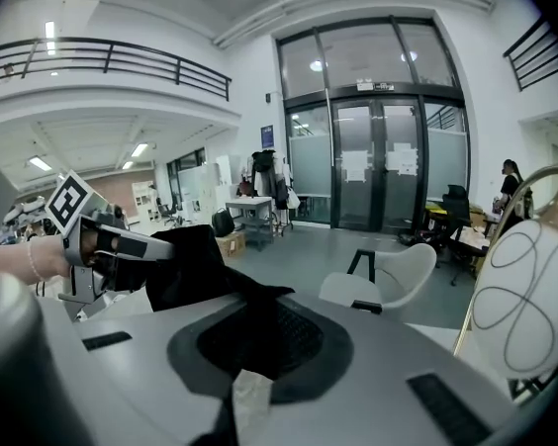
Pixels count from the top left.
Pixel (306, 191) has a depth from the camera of 3.07 m.
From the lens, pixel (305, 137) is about 2.72 m away.
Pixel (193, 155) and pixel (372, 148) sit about 4.98 m from each other.
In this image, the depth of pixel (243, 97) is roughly 2.66 m.
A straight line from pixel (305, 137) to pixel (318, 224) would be 1.80 m long.
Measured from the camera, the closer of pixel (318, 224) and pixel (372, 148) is pixel (372, 148).
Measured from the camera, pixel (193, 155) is 4.22 m away.
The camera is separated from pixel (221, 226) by 2.08 m.
